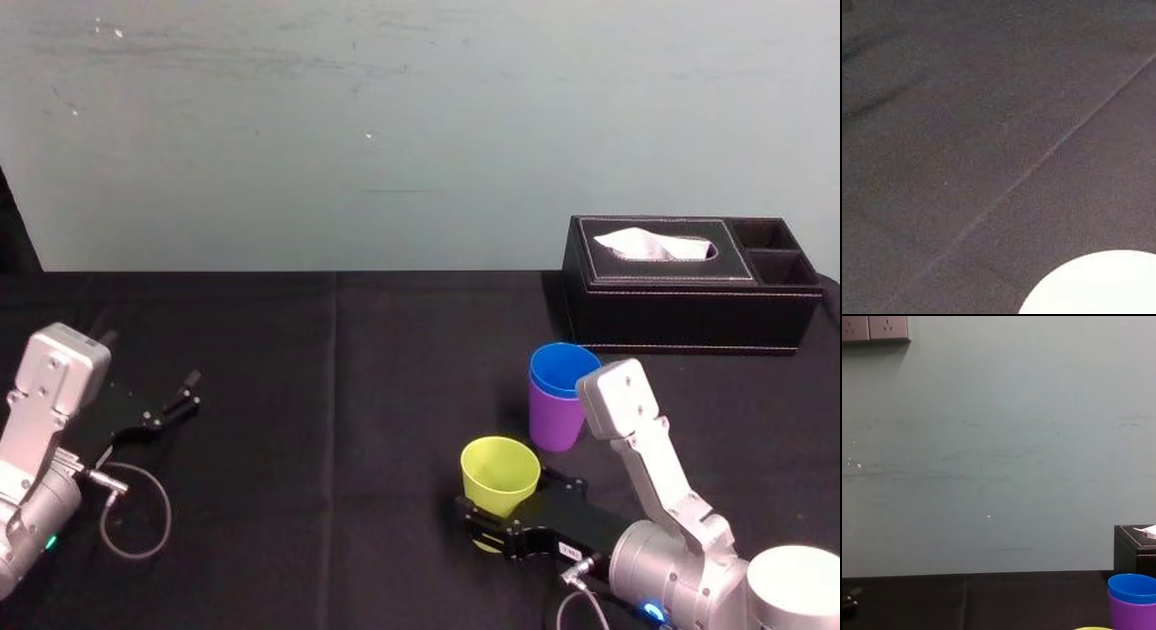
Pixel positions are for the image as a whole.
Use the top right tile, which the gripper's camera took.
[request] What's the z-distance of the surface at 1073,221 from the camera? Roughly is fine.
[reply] 28 centimetres.
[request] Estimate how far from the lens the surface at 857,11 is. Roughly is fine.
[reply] 57 centimetres.
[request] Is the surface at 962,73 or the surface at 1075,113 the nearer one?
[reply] The surface at 1075,113.
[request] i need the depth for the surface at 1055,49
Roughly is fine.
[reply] 43 centimetres.
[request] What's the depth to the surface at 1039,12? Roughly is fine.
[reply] 49 centimetres.
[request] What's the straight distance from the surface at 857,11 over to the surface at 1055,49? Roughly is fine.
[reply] 24 centimetres.
